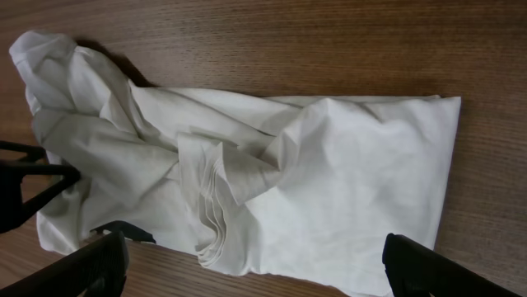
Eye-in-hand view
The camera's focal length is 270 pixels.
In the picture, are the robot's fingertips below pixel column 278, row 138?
Yes.
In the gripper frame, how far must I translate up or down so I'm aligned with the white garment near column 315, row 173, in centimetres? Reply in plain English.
The gripper's vertical error to the white garment near column 315, row 173, expressed in its own frame, is 3.6 cm down.
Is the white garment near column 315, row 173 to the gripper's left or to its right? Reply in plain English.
With the gripper as reference, the white garment near column 315, row 173 sits to the right.
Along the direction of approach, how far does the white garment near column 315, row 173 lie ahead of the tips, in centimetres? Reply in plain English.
The forward distance from the fingertips along the approach axis to the white garment near column 315, row 173 is 11.4 cm.
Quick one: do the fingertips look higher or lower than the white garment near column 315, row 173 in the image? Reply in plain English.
In the image, the fingertips appear lower than the white garment near column 315, row 173.
